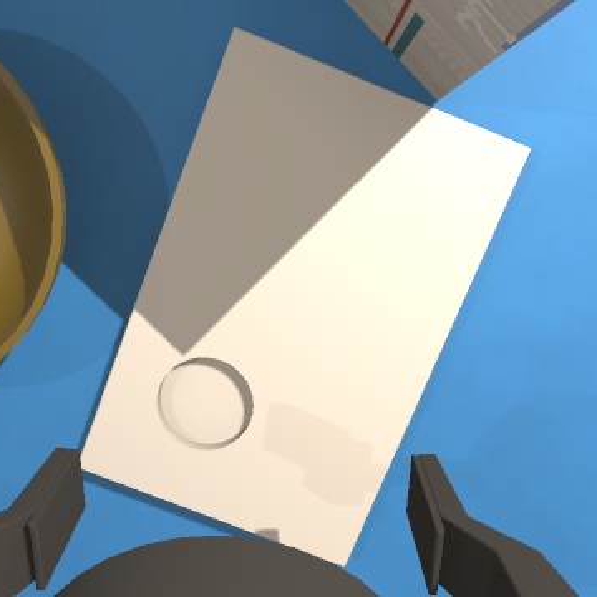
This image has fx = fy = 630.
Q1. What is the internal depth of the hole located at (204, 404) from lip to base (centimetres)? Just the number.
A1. 0.7

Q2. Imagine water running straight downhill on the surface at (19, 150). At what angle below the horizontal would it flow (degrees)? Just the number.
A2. 37

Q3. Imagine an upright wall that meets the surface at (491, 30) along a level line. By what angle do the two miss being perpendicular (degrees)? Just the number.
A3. 90

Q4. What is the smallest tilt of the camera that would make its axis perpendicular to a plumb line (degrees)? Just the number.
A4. 81

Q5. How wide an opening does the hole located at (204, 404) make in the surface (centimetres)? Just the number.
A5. 3.7

